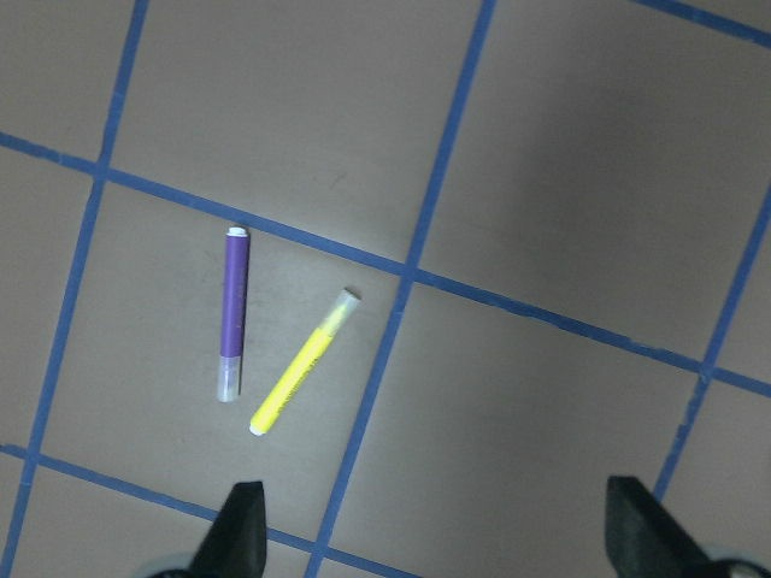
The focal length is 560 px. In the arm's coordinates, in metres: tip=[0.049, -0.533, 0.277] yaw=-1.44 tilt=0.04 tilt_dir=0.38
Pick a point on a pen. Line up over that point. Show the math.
Pen: at (322, 336)
Going straight down, the gripper lands at: (411, 337)
Error right in the picture ≈ -0.071 m
Error up in the picture ≈ 0.003 m
Picture right, in the arm's axes = (cos(yaw), sin(yaw)) = (cos(-1.44), sin(-1.44)) = (0.130, -0.991)
Picture up, in the arm's axes = (-sin(yaw), cos(yaw)) = (0.991, 0.130)
Move = error right * picture right + error up * picture up = -0.071 * (0.130, -0.991) + 0.003 * (0.991, 0.130) = (-0.006, 0.071) m
Target = tip + move = (0.049, -0.533) + (-0.006, 0.071) = (0.043, -0.462) m
Length of the move = sqrt((-0.006)^2 + 0.071^2) = 0.071 m
Lined up before the move (within 0.02 m)? 0.071 >= 0.02, so no
